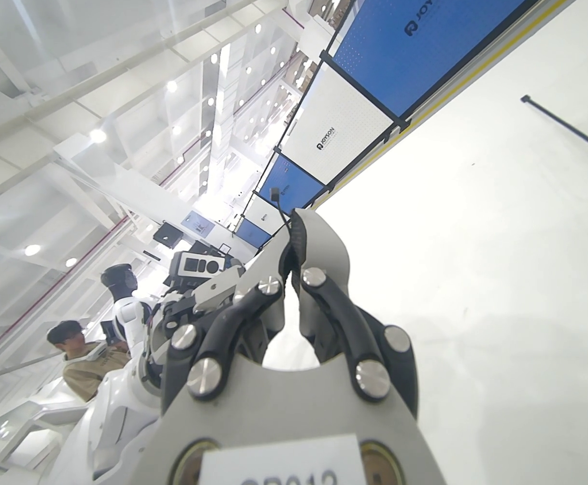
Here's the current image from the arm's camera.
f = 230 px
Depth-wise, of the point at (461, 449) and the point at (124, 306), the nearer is the point at (461, 449).
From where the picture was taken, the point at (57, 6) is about three hundred ninety-two centimetres away.
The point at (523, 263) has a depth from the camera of fifteen centimetres.
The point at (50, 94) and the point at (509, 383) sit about eight hundred twenty-eight centimetres from each other.
